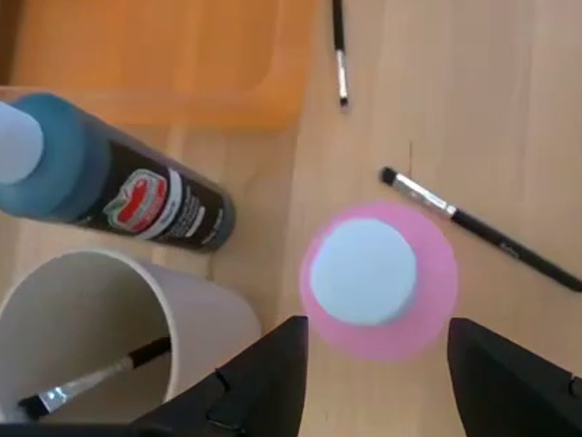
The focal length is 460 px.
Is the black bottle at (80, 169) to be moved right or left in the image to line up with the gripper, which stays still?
Right.
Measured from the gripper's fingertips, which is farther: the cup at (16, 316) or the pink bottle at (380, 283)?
The cup.
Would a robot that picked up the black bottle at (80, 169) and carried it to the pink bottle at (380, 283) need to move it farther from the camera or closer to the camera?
Closer.
